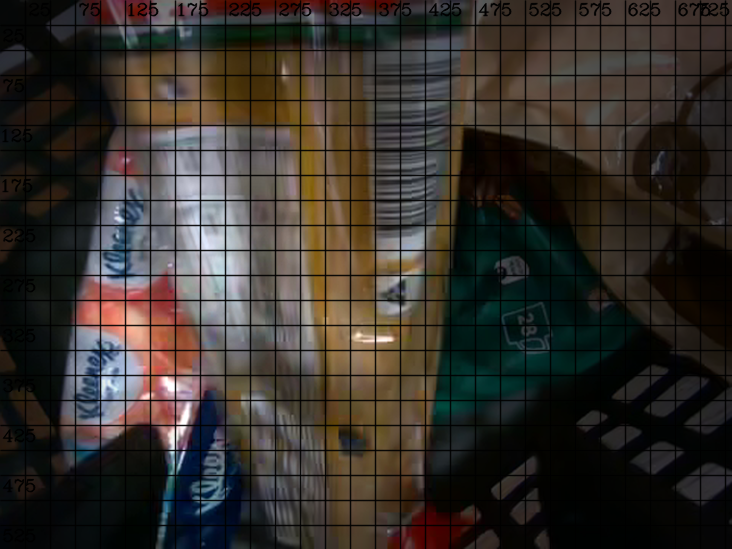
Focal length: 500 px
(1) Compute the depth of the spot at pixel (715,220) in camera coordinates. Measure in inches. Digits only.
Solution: 6
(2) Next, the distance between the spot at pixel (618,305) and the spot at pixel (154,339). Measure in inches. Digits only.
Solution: 6
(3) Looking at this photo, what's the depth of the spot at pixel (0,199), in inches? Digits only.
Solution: 8
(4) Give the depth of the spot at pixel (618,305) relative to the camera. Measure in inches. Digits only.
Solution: 7
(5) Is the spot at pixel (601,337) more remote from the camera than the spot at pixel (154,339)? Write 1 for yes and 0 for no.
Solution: 1
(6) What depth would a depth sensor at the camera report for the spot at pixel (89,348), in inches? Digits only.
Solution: 6
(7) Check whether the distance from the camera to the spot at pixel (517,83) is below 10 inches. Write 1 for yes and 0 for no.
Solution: 1
